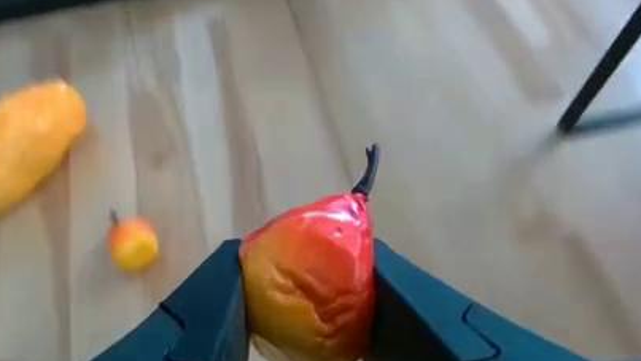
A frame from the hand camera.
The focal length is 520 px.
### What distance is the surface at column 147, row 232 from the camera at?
29.9 centimetres or so.

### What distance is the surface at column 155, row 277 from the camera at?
30.4 centimetres or so.

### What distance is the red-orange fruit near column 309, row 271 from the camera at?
8.7 centimetres or so.

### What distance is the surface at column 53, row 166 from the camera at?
33.3 centimetres or so.

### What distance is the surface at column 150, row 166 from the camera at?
34.9 centimetres or so.

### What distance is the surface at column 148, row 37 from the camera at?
41.9 centimetres or so.

